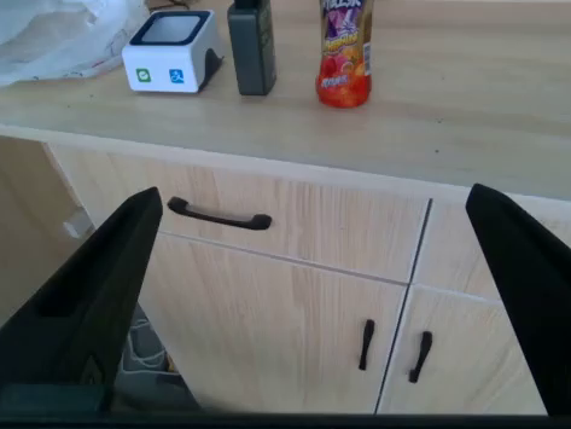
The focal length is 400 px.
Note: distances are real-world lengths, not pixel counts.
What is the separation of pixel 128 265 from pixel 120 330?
0.015 metres

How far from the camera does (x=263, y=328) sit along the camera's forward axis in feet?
2.120

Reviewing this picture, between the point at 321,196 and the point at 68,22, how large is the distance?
63.7 cm

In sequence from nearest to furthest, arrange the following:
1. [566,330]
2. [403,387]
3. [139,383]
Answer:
[566,330] → [403,387] → [139,383]

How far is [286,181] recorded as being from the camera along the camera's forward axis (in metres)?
0.398

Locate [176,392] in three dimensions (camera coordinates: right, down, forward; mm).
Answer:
(-328, 540, 1215)

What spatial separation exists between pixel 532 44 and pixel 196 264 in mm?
548

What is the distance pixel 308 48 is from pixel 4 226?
3.864 feet

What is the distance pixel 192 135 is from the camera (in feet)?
1.432

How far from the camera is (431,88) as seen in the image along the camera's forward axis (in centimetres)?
47.0

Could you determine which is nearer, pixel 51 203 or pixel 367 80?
pixel 367 80

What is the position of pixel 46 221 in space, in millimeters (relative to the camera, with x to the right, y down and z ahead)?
(-829, 25, 1394)

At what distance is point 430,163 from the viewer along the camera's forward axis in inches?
14.69

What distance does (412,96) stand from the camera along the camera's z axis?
46.2cm

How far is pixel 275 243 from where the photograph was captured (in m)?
0.475

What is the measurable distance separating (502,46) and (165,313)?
69.2 centimetres

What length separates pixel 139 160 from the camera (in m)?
0.453

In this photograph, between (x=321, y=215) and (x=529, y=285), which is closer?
(x=529, y=285)

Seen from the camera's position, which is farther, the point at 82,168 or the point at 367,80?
the point at 82,168

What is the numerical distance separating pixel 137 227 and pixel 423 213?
1.053ft

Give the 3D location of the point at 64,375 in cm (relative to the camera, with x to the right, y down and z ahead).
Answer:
(-3.7, 2.7, 6.8)

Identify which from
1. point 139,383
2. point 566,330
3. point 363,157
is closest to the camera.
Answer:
point 566,330

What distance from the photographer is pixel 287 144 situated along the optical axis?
0.410m
